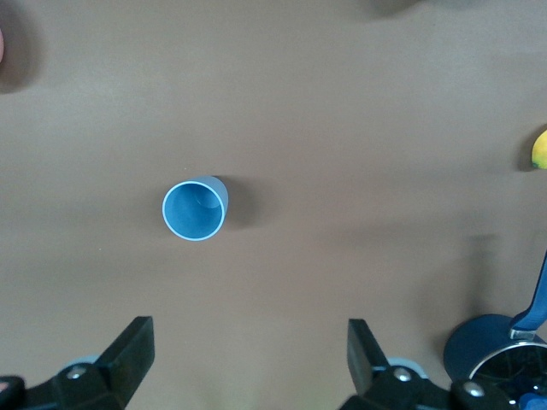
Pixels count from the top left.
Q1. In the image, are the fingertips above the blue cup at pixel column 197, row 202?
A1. no

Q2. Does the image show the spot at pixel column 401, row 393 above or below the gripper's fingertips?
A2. below

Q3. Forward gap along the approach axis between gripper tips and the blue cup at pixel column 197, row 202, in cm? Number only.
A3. 35.8

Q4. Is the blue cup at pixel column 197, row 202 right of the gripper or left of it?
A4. left

